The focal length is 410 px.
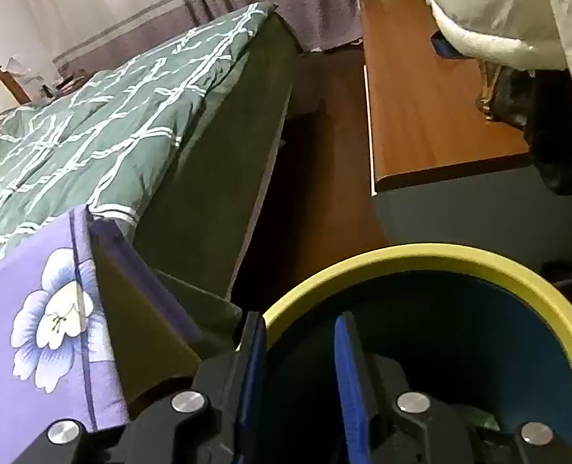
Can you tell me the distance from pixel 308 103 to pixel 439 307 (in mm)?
2092

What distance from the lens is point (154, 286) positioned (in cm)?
53.0

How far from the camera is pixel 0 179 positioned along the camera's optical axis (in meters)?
1.45

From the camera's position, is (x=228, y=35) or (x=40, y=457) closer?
(x=40, y=457)

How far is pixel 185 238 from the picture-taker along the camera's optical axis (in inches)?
35.38

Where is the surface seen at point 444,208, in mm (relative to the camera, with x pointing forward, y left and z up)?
(560, -230, 34)

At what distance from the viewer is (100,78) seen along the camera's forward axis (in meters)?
2.07

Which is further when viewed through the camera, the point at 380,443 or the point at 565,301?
the point at 565,301

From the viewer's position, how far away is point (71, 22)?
9.133ft

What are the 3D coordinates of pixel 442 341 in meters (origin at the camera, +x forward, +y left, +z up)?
(0.304, -0.127, -0.090)

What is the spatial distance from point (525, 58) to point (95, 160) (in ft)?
3.46

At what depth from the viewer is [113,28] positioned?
9.243ft

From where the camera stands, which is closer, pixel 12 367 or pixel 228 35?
pixel 12 367

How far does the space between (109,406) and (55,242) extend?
20.1cm

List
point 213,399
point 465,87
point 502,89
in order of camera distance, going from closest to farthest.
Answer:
point 213,399 < point 502,89 < point 465,87

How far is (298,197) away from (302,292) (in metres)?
1.37

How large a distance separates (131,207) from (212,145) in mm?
374

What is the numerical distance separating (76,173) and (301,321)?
960 millimetres

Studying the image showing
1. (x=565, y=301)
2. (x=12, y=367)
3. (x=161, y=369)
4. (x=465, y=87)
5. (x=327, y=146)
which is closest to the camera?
(x=565, y=301)

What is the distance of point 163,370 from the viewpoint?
1.938 feet

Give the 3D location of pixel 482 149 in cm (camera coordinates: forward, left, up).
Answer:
(52.2, -28.0, 11.7)

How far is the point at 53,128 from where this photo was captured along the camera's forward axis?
1.62 meters

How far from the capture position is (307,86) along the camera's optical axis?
240.8 centimetres
